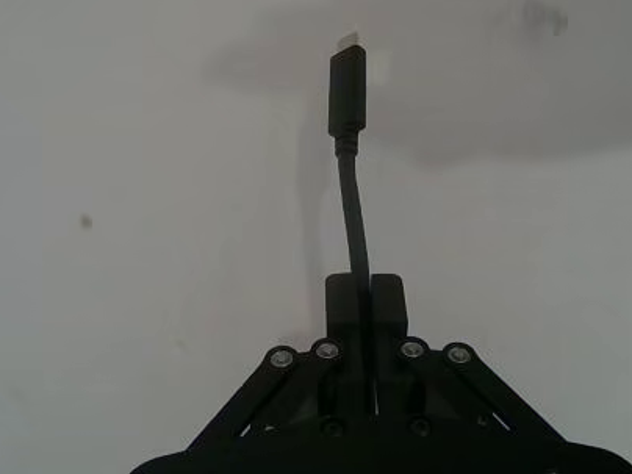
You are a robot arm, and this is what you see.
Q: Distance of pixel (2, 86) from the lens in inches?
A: 11.1 inches
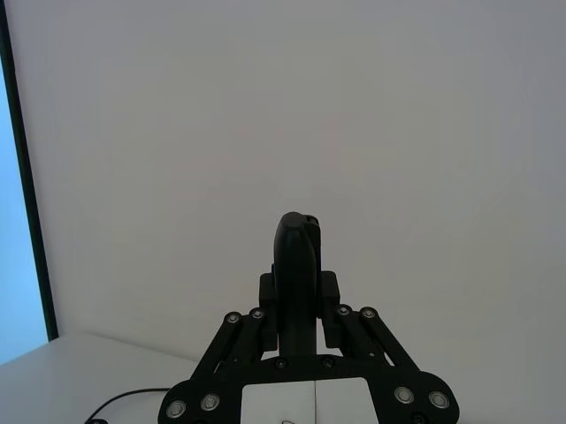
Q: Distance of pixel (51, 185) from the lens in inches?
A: 29.1 inches
